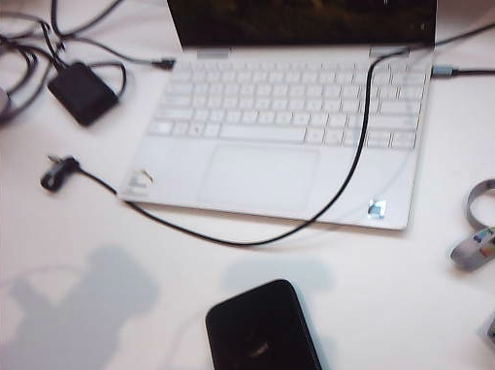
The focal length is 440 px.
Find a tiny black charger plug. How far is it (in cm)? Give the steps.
Position in the image: (51, 179)
Endpoints: (41, 185), (68, 157)
Apparent size = √((68 - 41)² + (185 - 157)²) = 39 px
True size ≈ 4.2 cm
Depth = focal length × true size / apparent size = 440 × 4.2 / 39 = 47.4 cm
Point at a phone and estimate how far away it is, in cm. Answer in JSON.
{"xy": [259, 336], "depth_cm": 35.7}
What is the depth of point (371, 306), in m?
0.358
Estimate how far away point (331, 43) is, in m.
0.483
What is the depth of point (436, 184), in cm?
39.3
